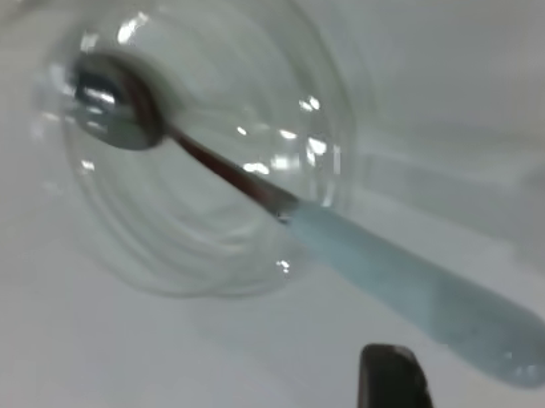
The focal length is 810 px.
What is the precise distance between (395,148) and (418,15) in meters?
0.03

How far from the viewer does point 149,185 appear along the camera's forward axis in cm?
23.7

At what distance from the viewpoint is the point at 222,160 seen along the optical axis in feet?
0.72

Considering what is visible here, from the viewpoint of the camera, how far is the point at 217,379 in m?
0.25

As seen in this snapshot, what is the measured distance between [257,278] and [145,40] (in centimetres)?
7.3

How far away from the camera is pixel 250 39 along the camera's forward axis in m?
0.20

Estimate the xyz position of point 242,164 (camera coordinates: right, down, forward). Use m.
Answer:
(-0.008, -0.011, 0.217)

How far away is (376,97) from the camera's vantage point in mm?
191

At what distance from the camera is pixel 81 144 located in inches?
9.64

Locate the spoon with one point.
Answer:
[342,246]

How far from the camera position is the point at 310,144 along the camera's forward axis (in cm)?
20.5

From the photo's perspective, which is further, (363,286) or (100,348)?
(100,348)

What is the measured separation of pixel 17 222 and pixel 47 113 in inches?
1.80

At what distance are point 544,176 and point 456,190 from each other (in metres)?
0.02

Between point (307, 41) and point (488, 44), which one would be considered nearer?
point (488, 44)

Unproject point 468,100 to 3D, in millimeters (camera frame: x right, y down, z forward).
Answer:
(43, -23, 181)

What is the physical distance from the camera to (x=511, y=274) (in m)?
0.19

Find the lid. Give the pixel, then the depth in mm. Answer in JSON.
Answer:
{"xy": [328, 81], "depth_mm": 196}
